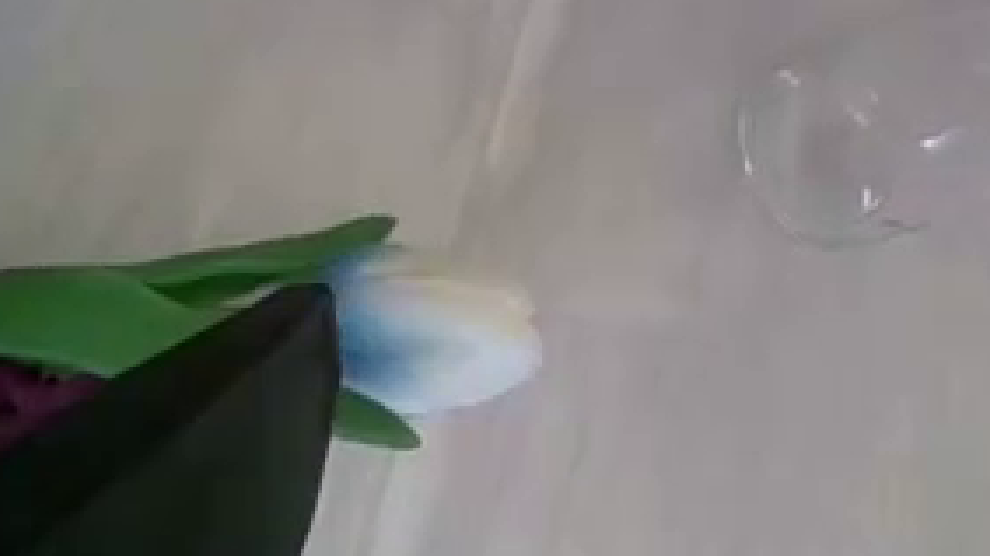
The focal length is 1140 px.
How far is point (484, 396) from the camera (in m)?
0.232
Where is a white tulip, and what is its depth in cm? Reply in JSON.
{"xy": [425, 340], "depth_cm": 22.2}
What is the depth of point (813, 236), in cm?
31.2
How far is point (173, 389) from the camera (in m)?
0.080
